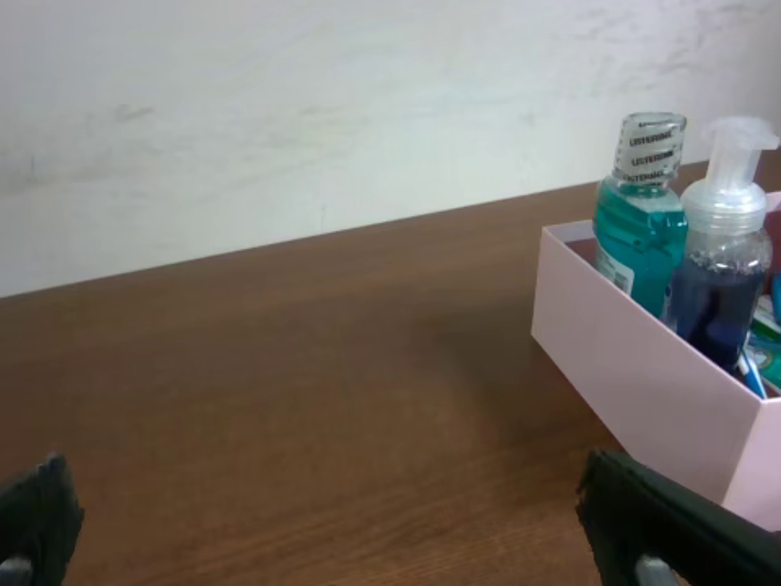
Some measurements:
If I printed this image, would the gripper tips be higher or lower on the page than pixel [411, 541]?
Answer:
higher
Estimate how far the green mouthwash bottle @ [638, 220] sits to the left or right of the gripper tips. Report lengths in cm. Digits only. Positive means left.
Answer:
-16.8
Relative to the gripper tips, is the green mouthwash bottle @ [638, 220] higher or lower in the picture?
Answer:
higher
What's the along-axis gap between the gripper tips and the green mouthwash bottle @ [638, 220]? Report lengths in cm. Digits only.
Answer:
20.9
